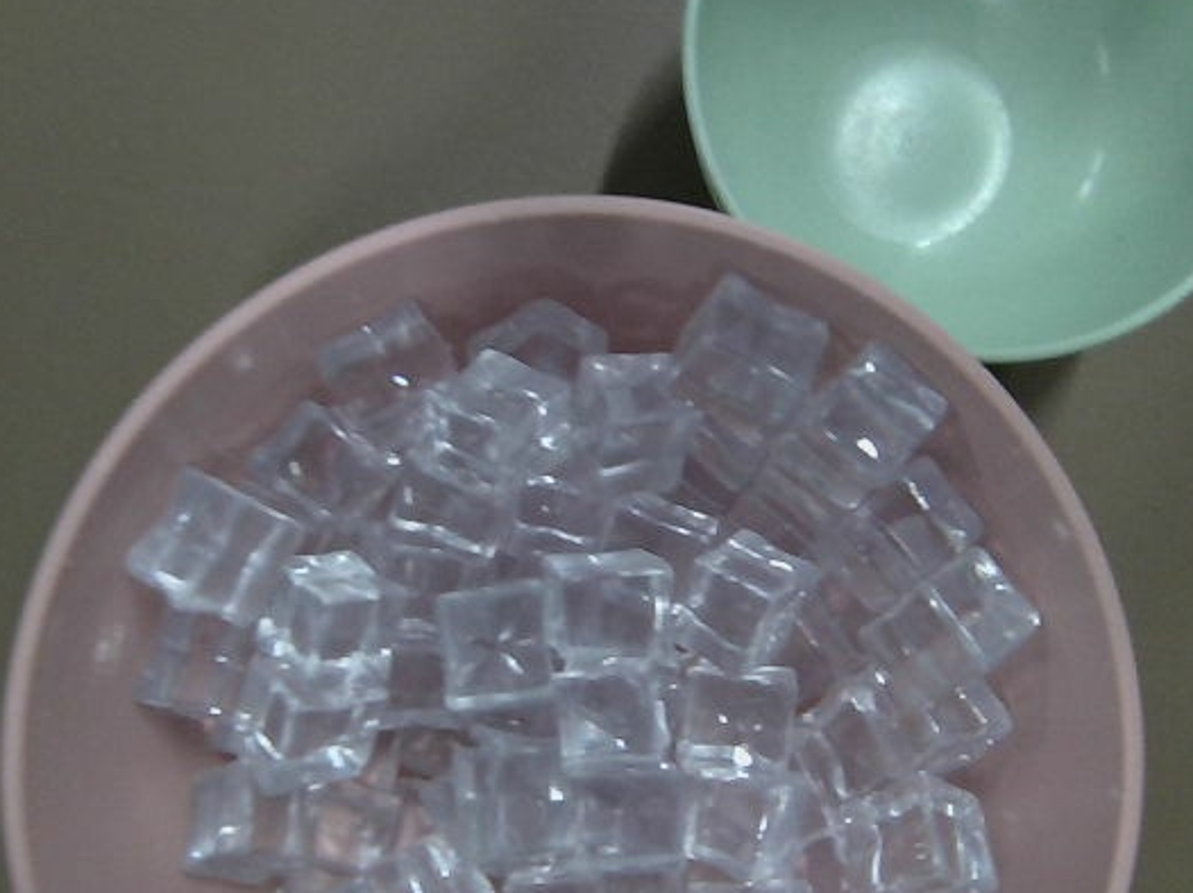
**Question:** Camera-to-ice @ x=216, y=551 range (metres)? Round it. Number only.
**Answer:** 0.22

**Question:** Could you tell me the width of the ice @ x=216, y=551 (metres)? Round it. Number only.
**Answer:** 0.03

